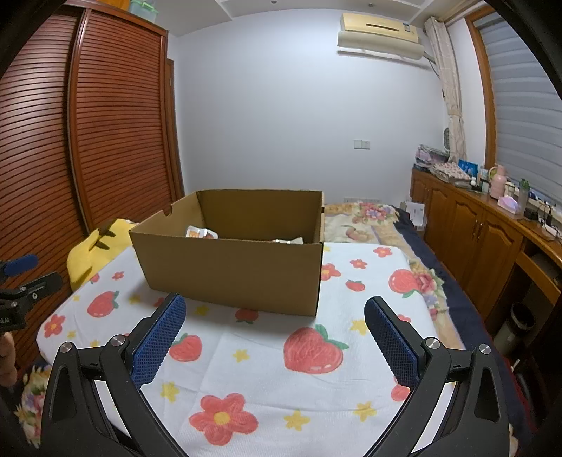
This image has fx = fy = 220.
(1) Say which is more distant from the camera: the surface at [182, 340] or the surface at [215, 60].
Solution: The surface at [215, 60]
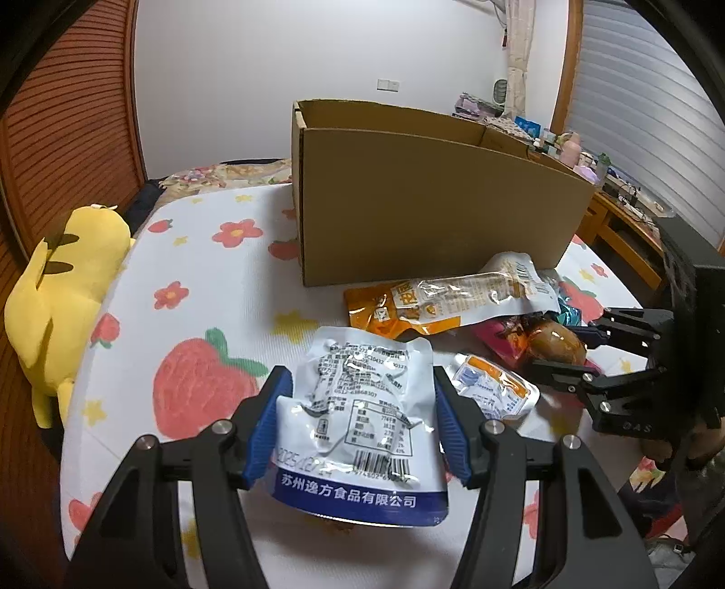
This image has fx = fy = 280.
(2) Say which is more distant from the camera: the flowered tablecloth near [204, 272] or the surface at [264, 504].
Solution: The flowered tablecloth near [204, 272]
